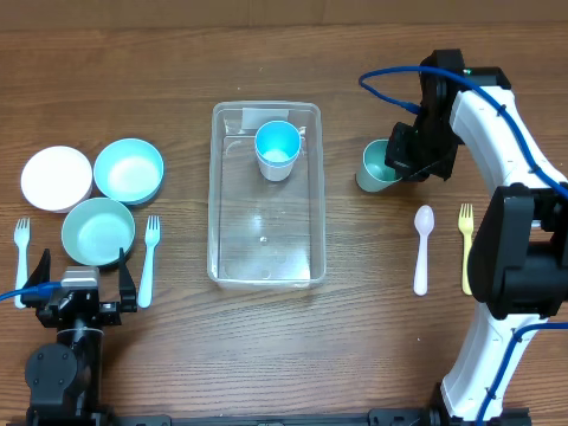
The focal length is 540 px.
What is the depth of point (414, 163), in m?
0.821
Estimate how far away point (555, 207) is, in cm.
53.3
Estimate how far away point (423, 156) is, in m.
0.798
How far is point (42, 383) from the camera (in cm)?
57.7
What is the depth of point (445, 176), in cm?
82.1
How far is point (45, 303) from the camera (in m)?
0.680
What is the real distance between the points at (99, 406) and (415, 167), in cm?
56.3
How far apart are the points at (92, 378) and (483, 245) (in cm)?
47.5
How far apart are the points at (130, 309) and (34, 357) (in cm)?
17.7
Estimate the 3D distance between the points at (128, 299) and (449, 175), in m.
0.507
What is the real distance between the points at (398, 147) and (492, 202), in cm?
31.8
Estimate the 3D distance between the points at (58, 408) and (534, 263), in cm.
50.8
